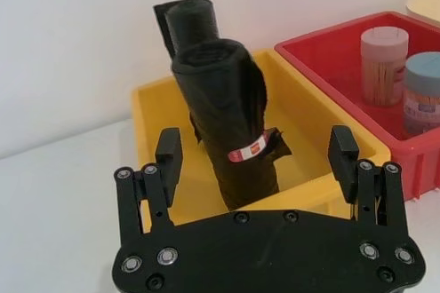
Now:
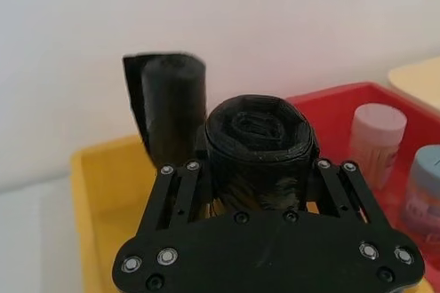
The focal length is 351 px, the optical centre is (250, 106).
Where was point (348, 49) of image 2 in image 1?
out of view
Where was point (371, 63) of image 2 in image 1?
out of view
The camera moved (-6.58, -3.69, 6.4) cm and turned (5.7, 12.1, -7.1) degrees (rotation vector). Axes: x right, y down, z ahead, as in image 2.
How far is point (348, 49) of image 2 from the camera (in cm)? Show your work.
In image 1: out of view, so can't triangulate
Depth ≈ 50.2 cm
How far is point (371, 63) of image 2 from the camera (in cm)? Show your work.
In image 1: out of view, so can't triangulate
Depth ≈ 53.5 cm
